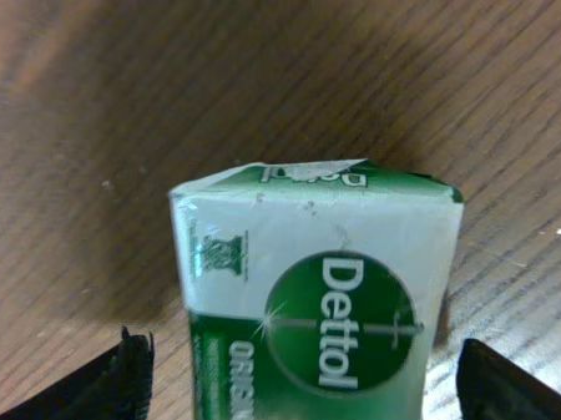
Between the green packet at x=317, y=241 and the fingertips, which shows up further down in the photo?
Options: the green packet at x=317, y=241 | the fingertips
the fingertips
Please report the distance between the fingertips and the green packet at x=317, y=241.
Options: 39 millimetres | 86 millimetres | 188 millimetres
39 millimetres
